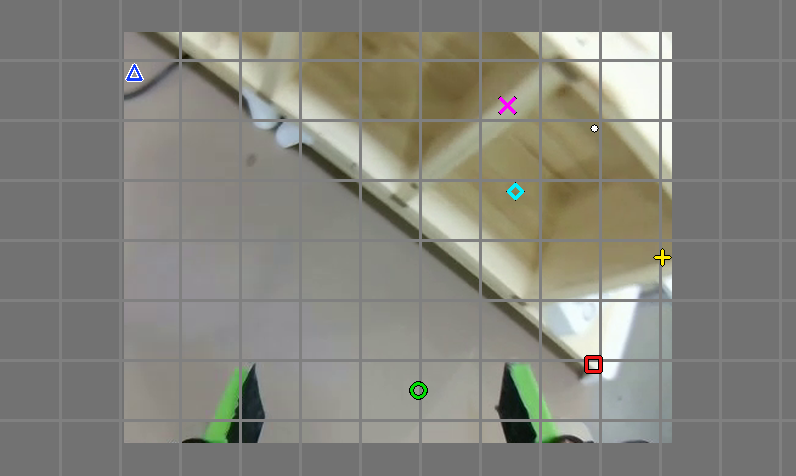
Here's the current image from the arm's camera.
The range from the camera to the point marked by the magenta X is 30.3 cm.
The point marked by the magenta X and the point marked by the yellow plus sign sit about 19.5 cm from each other.
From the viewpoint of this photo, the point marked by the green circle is 50.5 cm away.
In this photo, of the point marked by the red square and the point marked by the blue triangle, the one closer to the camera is the point marked by the blue triangle.
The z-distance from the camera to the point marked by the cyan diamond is 55.2 cm.
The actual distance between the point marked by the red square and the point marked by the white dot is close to 32.0 cm.
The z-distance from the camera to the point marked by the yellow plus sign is 34.2 cm.
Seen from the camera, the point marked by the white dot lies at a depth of 48.2 cm.
